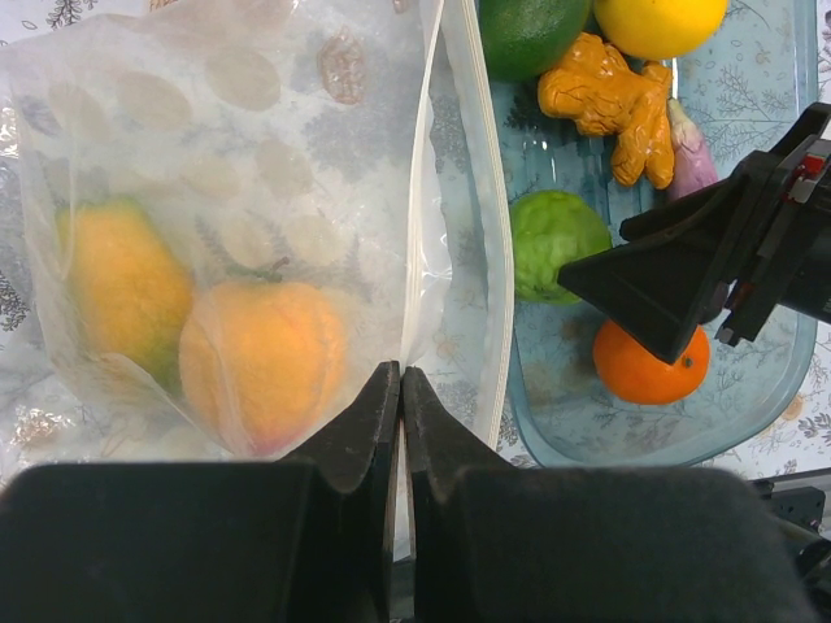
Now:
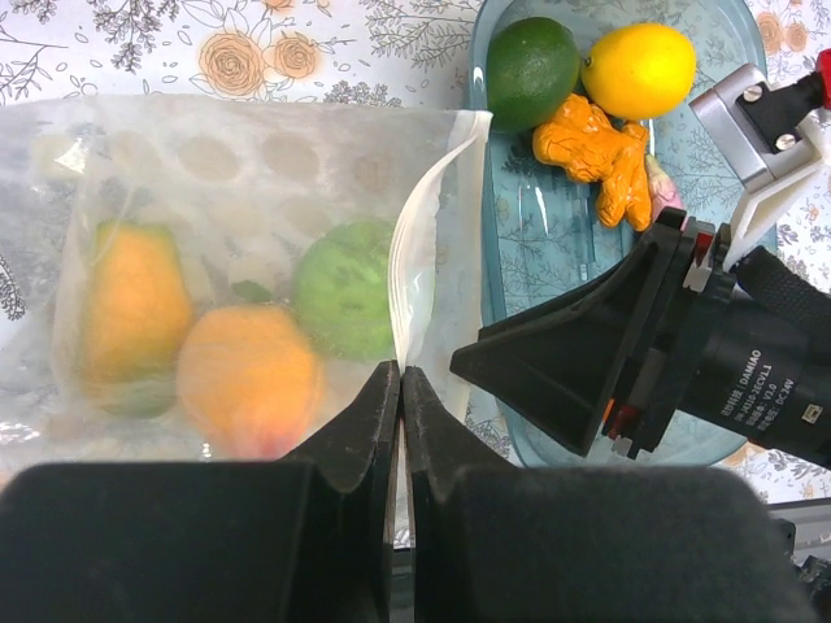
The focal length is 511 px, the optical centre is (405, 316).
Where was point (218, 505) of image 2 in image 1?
on the gripper
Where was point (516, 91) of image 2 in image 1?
[516, 33]
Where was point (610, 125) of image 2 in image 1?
[628, 67]
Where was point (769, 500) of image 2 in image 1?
[797, 468]
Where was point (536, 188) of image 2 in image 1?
[544, 145]
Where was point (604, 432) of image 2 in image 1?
moved
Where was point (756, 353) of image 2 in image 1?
moved
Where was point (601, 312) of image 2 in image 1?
moved
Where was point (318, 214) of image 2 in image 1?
[296, 188]
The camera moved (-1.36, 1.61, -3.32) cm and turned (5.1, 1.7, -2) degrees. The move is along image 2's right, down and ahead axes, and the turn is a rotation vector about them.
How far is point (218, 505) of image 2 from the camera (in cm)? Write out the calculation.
In image 1: it moves with the camera, so can't triangulate
Estimated depth ≈ 3.2 cm
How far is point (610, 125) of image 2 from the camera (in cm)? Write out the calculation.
In image 1: (628, 67)
Lens distortion: small
Corrected for the turn = (628, 67) rotated by (-5.1, -1.7, 2) degrees = (610, 131)
Disparity in y = 131 − 125 = 6 px, too small to triangulate
Estimated depth ≈ 40.3 cm
